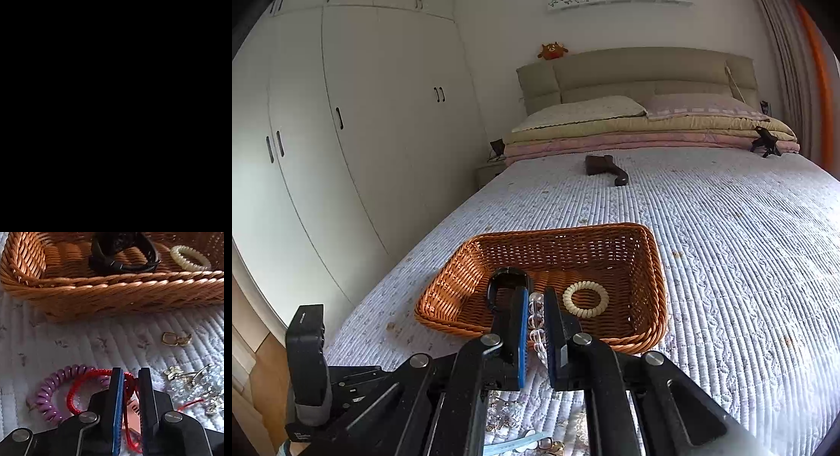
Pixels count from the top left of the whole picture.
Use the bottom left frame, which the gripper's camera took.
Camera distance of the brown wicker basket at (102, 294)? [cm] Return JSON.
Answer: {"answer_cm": 13.3}
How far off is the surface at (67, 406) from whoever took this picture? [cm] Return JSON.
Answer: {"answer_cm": 14.4}
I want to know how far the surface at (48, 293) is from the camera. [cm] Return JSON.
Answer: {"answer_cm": 12.6}
